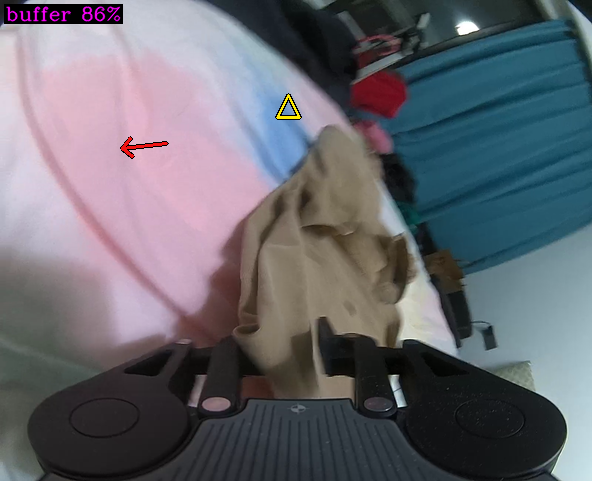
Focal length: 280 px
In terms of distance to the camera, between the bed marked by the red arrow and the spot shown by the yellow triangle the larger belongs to the spot shown by the yellow triangle.
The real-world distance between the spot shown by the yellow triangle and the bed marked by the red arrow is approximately 0.26 metres.
